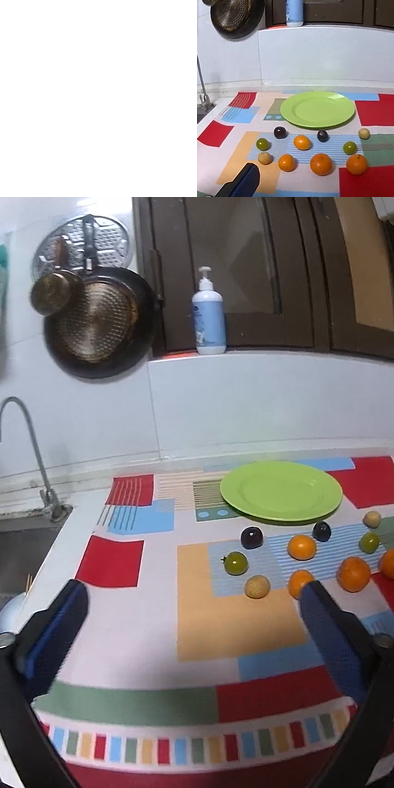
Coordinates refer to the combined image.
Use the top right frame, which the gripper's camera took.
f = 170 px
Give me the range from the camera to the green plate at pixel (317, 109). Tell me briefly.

Maybe 19.8 inches.

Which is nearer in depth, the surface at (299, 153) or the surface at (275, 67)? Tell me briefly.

Going with the surface at (299, 153).

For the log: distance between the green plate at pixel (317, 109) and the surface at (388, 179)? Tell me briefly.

approx 11.7 inches

